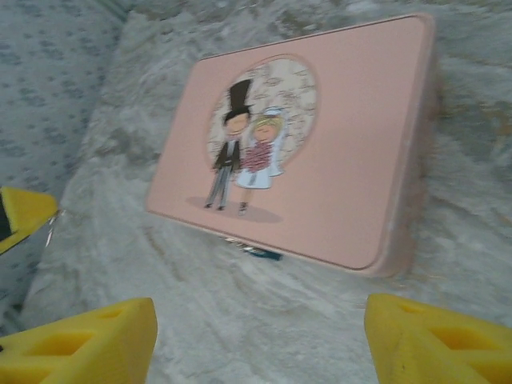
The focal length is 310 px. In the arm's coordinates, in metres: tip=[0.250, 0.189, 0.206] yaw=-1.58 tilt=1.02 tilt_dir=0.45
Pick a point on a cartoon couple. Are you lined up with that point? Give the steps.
Cartoon couple: at (258, 166)
Going straight down, the gripper lands at: (407, 321)
Gap right in the image ≈ -0.068 m
Gap up in the image ≈ 0.115 m
Image right, in the arm's axes = (cos(yaw), sin(yaw)) = (cos(-1.58), sin(-1.58)) = (-0.009, -1.000)
Image up, in the arm's axes = (-sin(yaw), cos(yaw)) = (1.000, -0.009)
Move = gap right · image right + gap up · image up = -0.068 · (-0.009, -1.000) + 0.115 · (1.000, -0.009) = (0.116, 0.067) m
Goal = tip + move = (0.250, 0.189) + (0.116, 0.067) = (0.366, 0.256) m
Length of the move = √(0.116² + 0.067²) = 0.134 m
Lined up (within 0.02 m)? 0.134 ≥ 0.02, so no
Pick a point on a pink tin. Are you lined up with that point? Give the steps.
Pink tin: at (296, 150)
Going straight down, the gripper lands at: (407, 321)
Gap right in the image ≈ -0.034 m
Gap up in the image ≈ 0.118 m
Image right, in the arm's axes = (cos(yaw), sin(yaw)) = (cos(-1.58), sin(-1.58)) = (-0.009, -1.000)
Image up, in the arm's axes = (-sin(yaw), cos(yaw)) = (1.000, -0.009)
Move = gap right · image right + gap up · image up = -0.034 · (-0.009, -1.000) + 0.118 · (1.000, -0.009) = (0.118, 0.033) m
Goal = tip + move = (0.250, 0.189) + (0.118, 0.033) = (0.368, 0.222) m
Length of the move = √(0.118² + 0.033²) = 0.123 m
Lined up (within 0.02 m)? 0.123 ≥ 0.02, so no
